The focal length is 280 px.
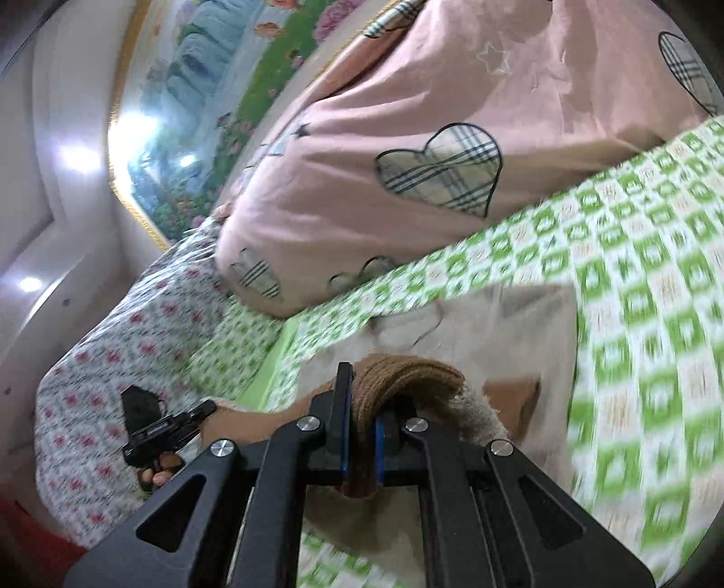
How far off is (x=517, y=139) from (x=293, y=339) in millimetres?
668

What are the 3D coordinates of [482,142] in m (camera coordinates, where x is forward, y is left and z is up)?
(0.322, -0.173, 0.221)

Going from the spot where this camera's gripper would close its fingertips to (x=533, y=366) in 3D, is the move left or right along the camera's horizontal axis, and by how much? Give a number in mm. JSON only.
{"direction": "right", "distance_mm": 163}

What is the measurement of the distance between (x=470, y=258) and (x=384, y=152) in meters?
0.212

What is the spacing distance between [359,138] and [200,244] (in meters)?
0.792

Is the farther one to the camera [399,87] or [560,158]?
[399,87]

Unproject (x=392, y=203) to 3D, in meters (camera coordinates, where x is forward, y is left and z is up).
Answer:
(0.454, -0.057, 0.162)

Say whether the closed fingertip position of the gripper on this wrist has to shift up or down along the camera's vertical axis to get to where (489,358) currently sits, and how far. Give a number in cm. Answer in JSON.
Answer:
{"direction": "down", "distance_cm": 2.5}

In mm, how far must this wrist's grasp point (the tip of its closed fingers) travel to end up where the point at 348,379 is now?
26

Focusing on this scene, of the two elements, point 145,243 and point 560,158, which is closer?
point 560,158

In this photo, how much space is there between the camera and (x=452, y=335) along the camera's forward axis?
33.5cm

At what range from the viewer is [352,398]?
9.4cm

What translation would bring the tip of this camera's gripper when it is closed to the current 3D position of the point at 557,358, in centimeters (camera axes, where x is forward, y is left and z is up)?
(7.6, -18.1, -1.8)

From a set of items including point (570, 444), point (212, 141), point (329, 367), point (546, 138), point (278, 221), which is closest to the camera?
point (570, 444)

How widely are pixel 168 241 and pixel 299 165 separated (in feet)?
4.349

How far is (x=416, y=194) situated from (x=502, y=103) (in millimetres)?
210

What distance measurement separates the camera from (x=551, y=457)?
0.479 ft

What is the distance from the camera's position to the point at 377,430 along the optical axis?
77 millimetres

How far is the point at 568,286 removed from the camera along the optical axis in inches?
9.01

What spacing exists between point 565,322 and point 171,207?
1515 mm

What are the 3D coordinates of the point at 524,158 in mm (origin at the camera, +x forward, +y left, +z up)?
(302, -230, 195)

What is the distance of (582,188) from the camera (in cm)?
27.7

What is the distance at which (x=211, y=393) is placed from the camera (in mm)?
741

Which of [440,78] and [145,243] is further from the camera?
[145,243]

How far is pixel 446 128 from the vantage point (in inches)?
13.55

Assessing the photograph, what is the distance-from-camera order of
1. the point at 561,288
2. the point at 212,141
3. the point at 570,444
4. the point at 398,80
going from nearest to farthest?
the point at 570,444 < the point at 561,288 < the point at 398,80 < the point at 212,141

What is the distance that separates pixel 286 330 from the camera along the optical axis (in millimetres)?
798
